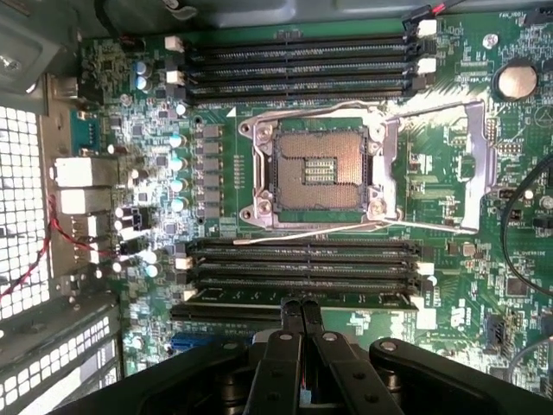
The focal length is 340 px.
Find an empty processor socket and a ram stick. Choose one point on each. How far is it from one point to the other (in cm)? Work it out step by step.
Empty processor socket: pixel (319, 173), depth ≈ 21.4 cm
Ram stick: pixel (261, 296), depth ≈ 21.2 cm
Offset in the image plane ≈ 8.5 cm
Depth offset = 21.4 − 21.2 = 0.2 cm
Straight-line distance = √(offset in the image plane² + depth offset²) = √(8.5² + 0.2²) = 8.5 cm
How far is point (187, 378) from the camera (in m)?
0.09
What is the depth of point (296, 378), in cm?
8.2
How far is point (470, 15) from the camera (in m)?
0.20
